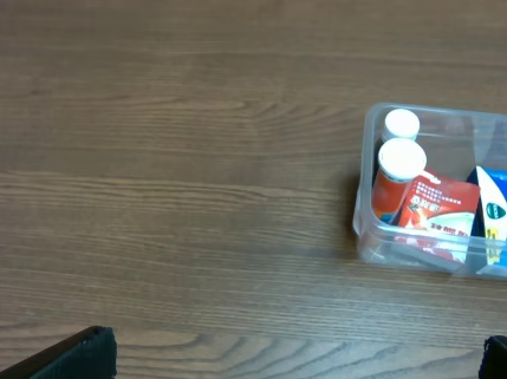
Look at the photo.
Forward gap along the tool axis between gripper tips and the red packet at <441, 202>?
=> Roughly 27.6 centimetres ahead of the tips.
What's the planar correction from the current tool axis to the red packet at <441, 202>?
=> You'd move 14.3 centimetres right and 8.5 centimetres down.
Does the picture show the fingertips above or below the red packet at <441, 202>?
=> In the picture, the fingertips are below the red packet at <441, 202>.
